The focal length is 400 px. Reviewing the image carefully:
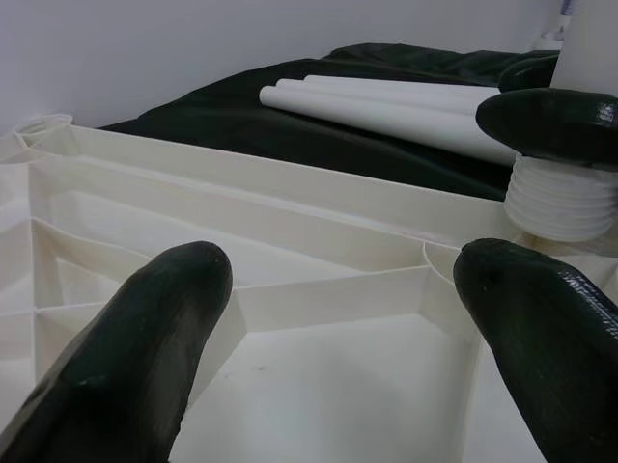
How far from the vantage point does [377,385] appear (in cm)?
16.4

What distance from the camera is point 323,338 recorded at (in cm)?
18.9

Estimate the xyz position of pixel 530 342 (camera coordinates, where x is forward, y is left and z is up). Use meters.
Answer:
(0.071, -0.039, -0.021)

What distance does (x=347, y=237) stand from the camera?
23.9cm

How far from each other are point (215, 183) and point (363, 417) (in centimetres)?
22.5

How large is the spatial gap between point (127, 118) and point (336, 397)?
477 millimetres

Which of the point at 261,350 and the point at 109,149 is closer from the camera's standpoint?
the point at 261,350

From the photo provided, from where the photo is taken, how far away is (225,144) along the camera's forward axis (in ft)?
1.193

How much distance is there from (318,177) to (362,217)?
0.043m

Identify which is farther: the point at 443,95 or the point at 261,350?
the point at 443,95

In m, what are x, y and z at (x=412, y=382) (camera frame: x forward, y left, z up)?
(0.163, -0.041, -0.063)

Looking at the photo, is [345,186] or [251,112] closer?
[345,186]

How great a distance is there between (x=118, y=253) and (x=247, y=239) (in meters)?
0.082

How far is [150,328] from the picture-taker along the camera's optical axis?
6.3cm

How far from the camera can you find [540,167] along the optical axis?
18.7 centimetres

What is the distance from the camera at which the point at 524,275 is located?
7.5cm

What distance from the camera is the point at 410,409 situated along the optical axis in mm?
152
